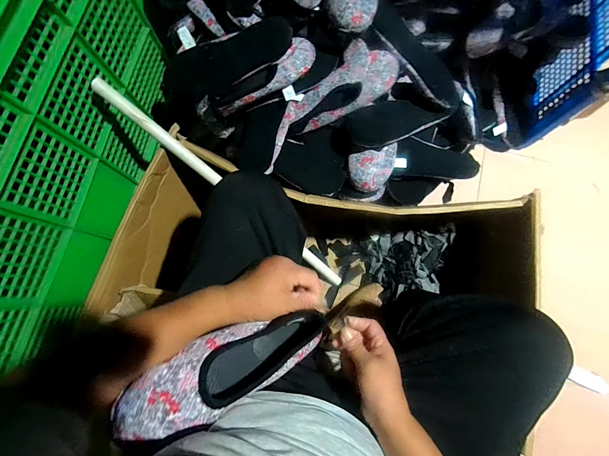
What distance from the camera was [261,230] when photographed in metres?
0.418

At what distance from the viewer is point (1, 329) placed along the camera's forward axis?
0.464 m

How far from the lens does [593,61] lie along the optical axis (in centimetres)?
69.2

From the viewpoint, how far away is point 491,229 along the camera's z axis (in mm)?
606

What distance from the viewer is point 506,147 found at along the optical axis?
0.860 meters

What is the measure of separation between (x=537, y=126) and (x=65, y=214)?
113.8cm

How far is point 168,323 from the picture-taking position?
1.065 feet

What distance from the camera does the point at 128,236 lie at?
0.563 meters

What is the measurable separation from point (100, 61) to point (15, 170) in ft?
0.810

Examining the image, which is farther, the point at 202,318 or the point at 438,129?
the point at 438,129

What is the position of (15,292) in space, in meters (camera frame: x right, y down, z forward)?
(-0.461, 0.103, 0.474)

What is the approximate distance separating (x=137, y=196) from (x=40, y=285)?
0.707 ft

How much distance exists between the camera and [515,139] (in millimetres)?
858

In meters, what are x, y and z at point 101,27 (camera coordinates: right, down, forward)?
(-0.362, -0.357, 0.529)

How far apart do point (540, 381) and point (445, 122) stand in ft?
1.828

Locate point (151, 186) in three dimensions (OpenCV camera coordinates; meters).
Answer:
(-0.302, -0.082, 0.584)

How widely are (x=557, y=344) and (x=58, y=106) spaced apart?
32.64 inches

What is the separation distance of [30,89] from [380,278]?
761 millimetres

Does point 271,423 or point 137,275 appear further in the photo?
point 137,275

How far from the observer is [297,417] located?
33.5cm

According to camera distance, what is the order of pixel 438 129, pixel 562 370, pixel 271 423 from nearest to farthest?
pixel 271 423 → pixel 562 370 → pixel 438 129

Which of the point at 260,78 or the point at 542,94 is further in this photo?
the point at 542,94

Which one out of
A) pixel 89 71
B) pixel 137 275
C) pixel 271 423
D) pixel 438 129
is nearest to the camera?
pixel 271 423
